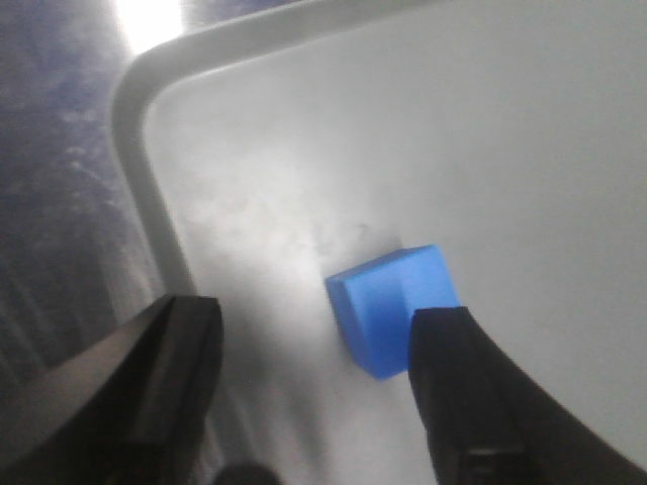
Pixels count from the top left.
the point at (x=446, y=413)-the point at (x=232, y=435) closer to camera - The point at (x=446, y=413)
viewer distance to the point at (x=99, y=428) - 7.2 centimetres
depth of the point at (x=528, y=271) - 21.4 centimetres
depth reading for the point at (x=560, y=147) - 22.4 centimetres
depth of the point at (x=87, y=375) - 7.9 centimetres
the point at (x=585, y=30) depth from viewpoint - 23.8 centimetres
spatial distance the point at (x=232, y=435) to the point at (x=99, y=428) - 12.8 centimetres
